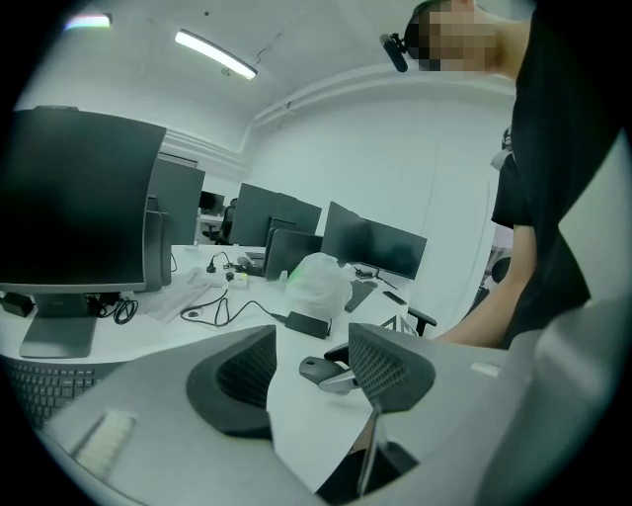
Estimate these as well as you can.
In this image, the depth of the spot at (210, 198) is roughly 8.5 feet.
Comparing the mouse located at (318, 369) with the spot at (420, 280), the object at greater depth is the spot at (420, 280).
Judging by eye, the spot at (199, 155) is 7.2 feet from the camera.
Judging by eye, the spot at (261, 169) is 9.0 feet from the camera.
The spot at (318, 379) is at a depth of 0.8 feet.
